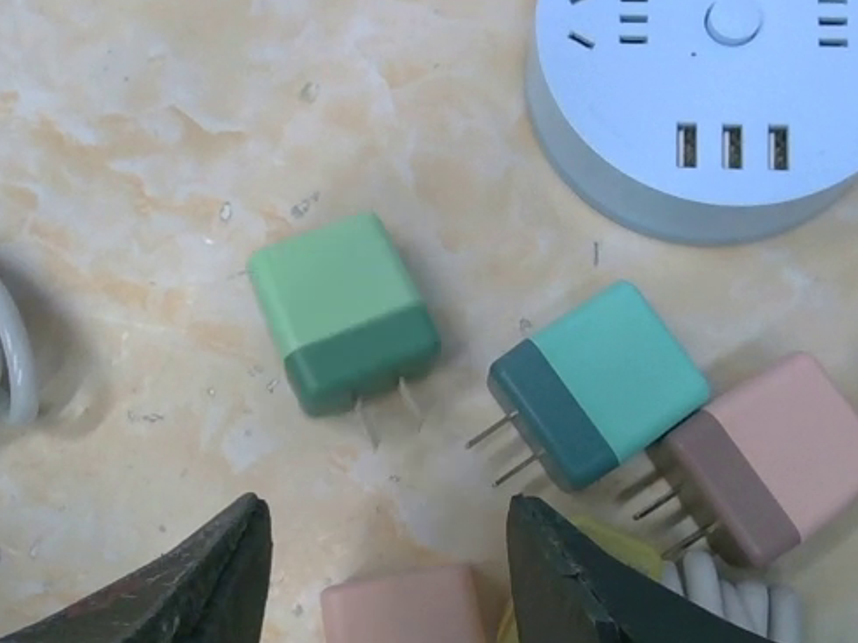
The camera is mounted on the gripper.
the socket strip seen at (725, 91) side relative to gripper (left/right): Right.
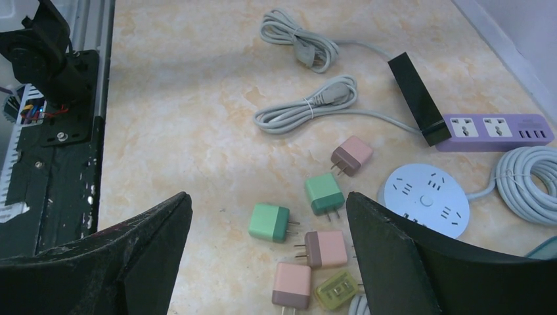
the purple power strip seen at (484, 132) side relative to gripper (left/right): Right.
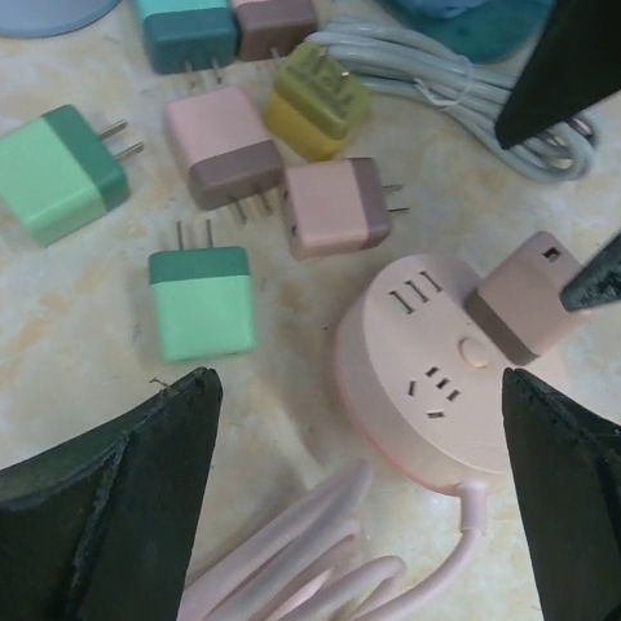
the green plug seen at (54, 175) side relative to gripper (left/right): Left.
